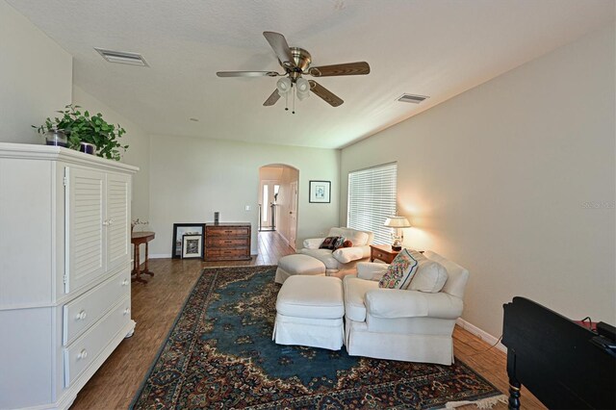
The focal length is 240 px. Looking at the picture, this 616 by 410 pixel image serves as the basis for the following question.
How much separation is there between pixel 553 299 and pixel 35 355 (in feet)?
12.3

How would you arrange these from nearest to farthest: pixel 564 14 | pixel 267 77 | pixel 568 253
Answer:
1. pixel 564 14
2. pixel 568 253
3. pixel 267 77

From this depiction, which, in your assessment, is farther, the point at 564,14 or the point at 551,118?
the point at 551,118

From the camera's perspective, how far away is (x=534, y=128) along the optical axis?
2174mm

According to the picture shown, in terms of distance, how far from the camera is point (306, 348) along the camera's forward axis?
228 centimetres

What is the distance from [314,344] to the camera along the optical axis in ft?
7.41

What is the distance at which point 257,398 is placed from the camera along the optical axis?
1.70 metres

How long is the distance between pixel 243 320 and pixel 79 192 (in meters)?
1.99

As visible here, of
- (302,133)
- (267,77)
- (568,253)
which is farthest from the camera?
(302,133)

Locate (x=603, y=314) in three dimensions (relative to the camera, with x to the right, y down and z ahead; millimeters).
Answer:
(2137, 789, 1729)

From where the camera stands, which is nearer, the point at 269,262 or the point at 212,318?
the point at 212,318

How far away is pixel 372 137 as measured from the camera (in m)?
4.93

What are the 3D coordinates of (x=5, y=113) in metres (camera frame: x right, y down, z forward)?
(-2.12, -0.64, 1.68)

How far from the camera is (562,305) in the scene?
6.48ft

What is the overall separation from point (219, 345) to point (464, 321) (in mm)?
2745

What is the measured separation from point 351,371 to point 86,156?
2550 millimetres

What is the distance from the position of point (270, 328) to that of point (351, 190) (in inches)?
155

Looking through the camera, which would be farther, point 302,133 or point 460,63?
point 302,133

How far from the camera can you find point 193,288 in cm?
370

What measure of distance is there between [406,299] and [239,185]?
4766 mm

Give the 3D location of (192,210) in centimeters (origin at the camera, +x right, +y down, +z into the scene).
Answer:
(-269, 12, 561)

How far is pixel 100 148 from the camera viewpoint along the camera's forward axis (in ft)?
6.54

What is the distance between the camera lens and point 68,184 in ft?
4.97
